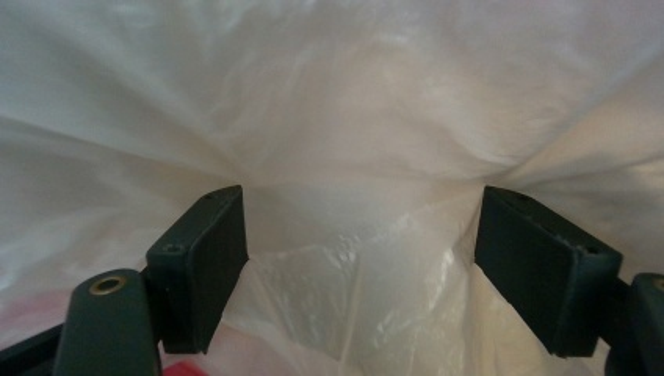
(1) Looking at this photo, what's the depth of the surface at [586, 271]?
1. 69 mm
2. 16 mm
3. 42 mm
4. 26 mm
Solution: 1
(2) Looking at this photo, what's the depth of the surface at [603, 300]?
1. 299 mm
2. 70 mm
3. 145 mm
4. 620 mm
Solution: 2
(3) Not the pixel distance, the real one: how far is the surface at [603, 300] from the surface at [586, 271]?
Solution: 8 mm
